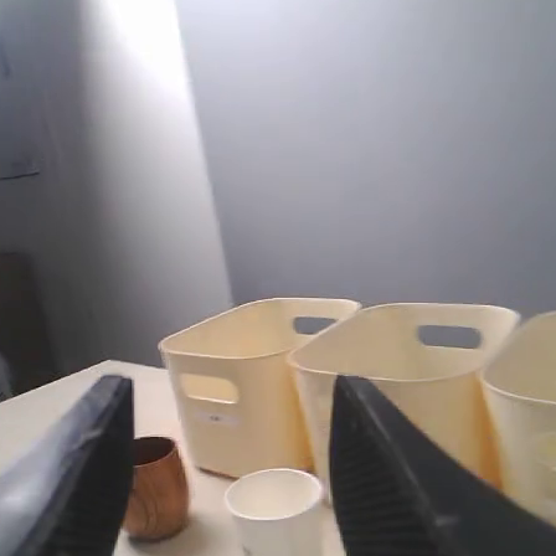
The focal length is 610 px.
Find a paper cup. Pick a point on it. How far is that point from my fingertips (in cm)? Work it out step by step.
Where the fingertips would meet: at (234, 416), depth ≈ 12.0 cm
Paper cup: at (276, 520), depth ≈ 43.0 cm
Forward = object depth - fingertip depth = 43.0 - 12.0 = 31.0 cm
Right of the fingertips ≈ 2.8 cm
Down from the fingertips ≈ 15.4 cm
Distance = √(forward² + right² + down²) = √(31.0² + 2.8² + 15.4²) = 34.7 cm
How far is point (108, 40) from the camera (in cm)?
154.1
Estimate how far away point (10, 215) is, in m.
2.10
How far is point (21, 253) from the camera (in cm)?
208.3
